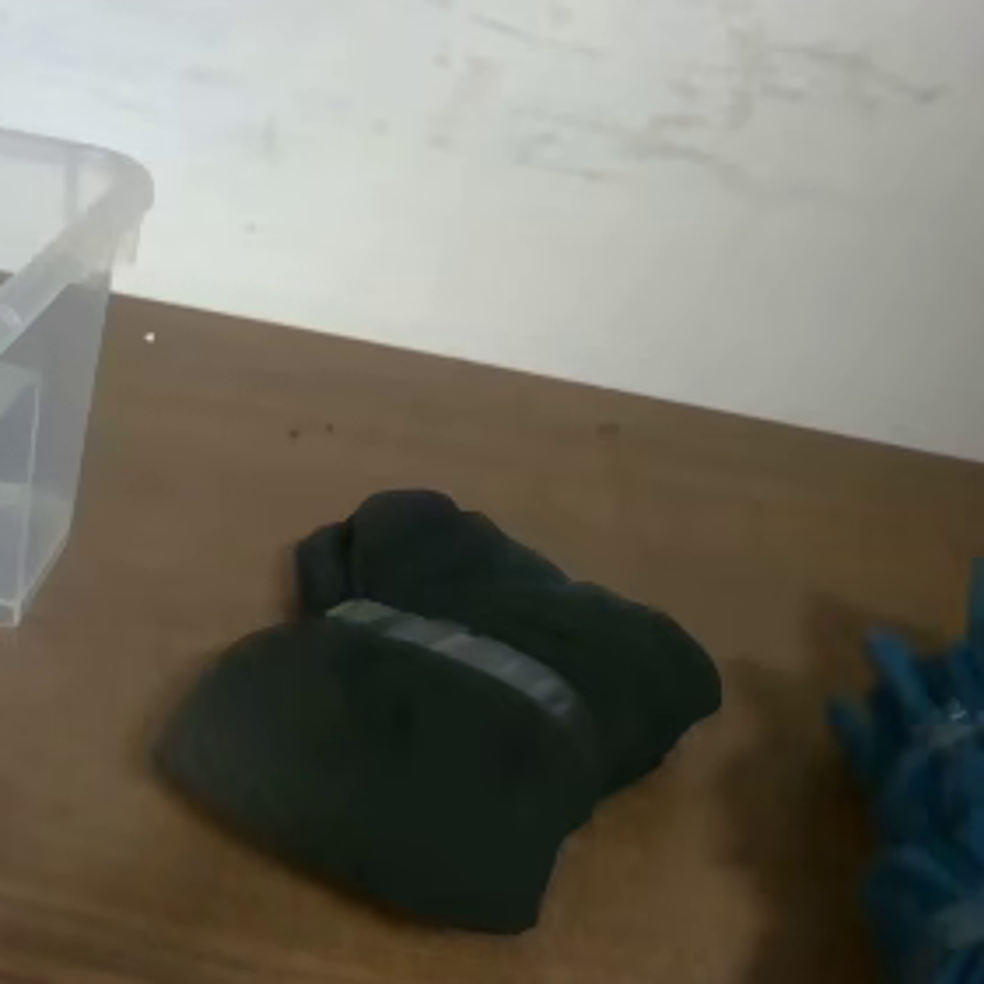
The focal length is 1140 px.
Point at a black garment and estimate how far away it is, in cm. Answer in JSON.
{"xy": [372, 754], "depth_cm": 29.7}
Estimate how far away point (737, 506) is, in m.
0.549
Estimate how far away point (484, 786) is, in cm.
28.8
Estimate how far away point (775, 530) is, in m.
0.534
